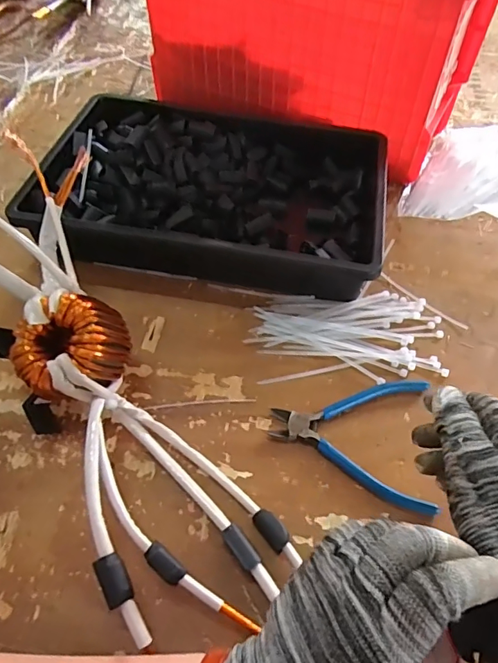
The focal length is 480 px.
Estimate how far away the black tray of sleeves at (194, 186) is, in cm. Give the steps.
Edges: (43, 172), (385, 222)
True size across the line of sight: about 40.1 cm
Size in the image = sqrt((385 - 43)^2 + (222 - 172)^2) = 346 px
Depth = focal length * true size / size in the image = 480 * 40.1 / 346 = 55.6 cm
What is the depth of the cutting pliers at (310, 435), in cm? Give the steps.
Edges: (271, 409), (438, 513)
True size across the line of sight: about 16.8 cm
Size in the image = sqrt((438 - 271)^2 + (513 - 409)^2) = 197 px
Depth = focal length * true size / size in the image = 480 * 16.8 / 197 = 40.9 cm
